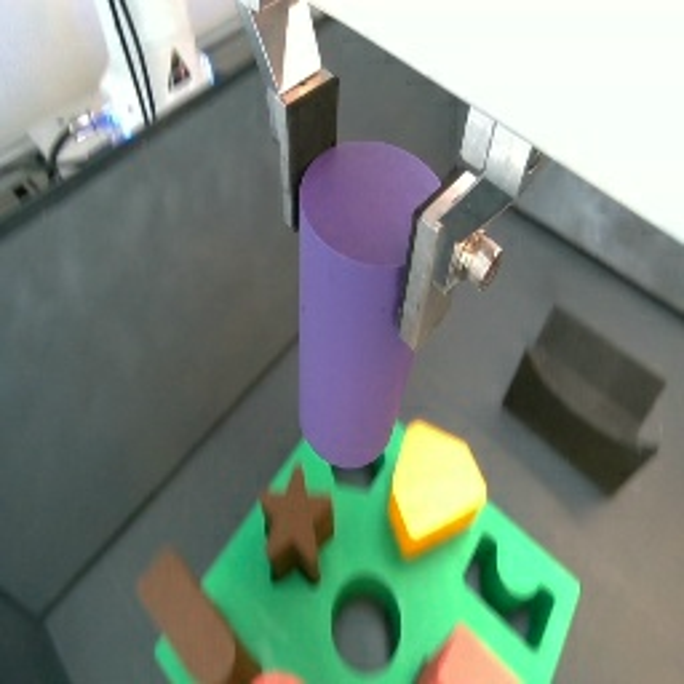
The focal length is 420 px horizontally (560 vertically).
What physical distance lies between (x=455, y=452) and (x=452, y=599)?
84 mm

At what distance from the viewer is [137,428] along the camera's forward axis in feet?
1.301

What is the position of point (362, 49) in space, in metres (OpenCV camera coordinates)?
(0.036, -0.282, 0.529)

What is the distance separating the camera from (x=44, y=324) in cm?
35.4

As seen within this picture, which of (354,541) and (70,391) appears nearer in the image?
(354,541)

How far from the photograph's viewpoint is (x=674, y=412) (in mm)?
444

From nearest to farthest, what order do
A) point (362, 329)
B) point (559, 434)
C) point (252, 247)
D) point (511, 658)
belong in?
point (362, 329) → point (511, 658) → point (559, 434) → point (252, 247)

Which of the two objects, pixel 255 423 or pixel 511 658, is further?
pixel 255 423

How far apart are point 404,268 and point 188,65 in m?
0.549

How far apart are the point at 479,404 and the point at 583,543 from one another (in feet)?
0.441

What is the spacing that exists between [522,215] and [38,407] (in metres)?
0.592

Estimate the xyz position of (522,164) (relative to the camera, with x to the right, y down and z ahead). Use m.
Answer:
(0.042, -0.030, 0.093)

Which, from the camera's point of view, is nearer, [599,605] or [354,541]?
[354,541]

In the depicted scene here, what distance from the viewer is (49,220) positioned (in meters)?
0.355

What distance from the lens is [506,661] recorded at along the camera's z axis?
0.297 metres

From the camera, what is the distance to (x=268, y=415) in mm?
448

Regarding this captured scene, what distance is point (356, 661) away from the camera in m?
0.339

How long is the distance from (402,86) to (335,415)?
0.489 meters

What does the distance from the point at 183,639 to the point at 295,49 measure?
0.214 m

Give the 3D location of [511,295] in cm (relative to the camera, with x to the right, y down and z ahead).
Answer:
(22.2, -4.7, 52.1)

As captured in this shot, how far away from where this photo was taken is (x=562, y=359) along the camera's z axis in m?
0.465

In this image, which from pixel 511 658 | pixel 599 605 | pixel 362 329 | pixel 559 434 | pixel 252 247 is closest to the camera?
pixel 362 329

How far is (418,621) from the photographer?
31.0 centimetres
